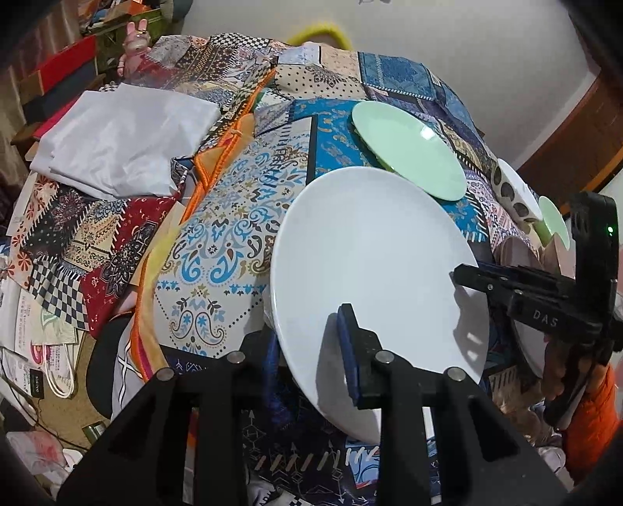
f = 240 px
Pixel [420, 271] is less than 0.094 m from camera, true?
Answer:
No.
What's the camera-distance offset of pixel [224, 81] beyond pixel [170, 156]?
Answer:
Measured from the camera, pixel [224, 81] sits behind pixel [170, 156] by 0.178 m.
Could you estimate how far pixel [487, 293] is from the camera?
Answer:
Relative to the camera, pixel [487, 293] sits at a depth of 0.149 m.
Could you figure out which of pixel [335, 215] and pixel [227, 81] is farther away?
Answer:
Of pixel [335, 215] and pixel [227, 81], the camera is farther from pixel [227, 81].
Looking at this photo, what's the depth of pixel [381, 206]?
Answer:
From where the picture was taken, pixel [381, 206] is about 0.167 m away.
